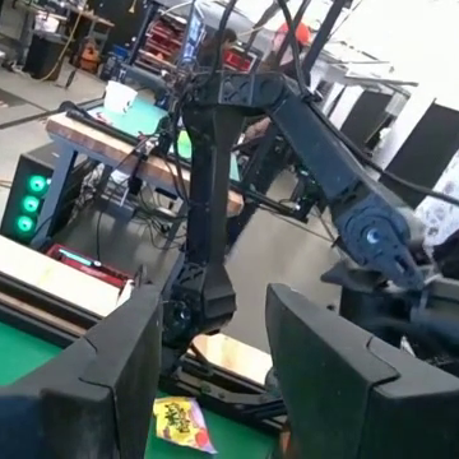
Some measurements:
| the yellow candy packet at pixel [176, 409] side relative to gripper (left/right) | left |
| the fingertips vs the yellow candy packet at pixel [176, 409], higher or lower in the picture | higher |
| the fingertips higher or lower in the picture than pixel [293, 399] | higher |
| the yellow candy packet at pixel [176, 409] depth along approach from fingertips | 30.5 cm |
